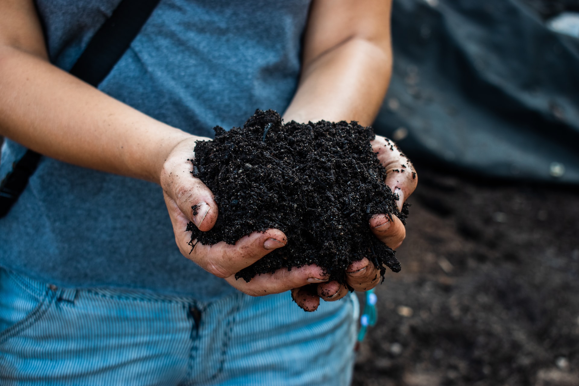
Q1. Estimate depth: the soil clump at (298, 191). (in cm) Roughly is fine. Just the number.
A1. 37

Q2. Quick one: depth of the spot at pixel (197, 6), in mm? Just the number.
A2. 467

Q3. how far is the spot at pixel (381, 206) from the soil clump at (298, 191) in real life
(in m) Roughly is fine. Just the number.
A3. 0.07

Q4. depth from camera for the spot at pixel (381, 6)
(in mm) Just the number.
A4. 538

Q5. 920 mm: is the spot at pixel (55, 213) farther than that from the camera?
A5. nope

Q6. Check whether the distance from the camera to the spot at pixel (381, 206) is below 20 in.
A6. yep

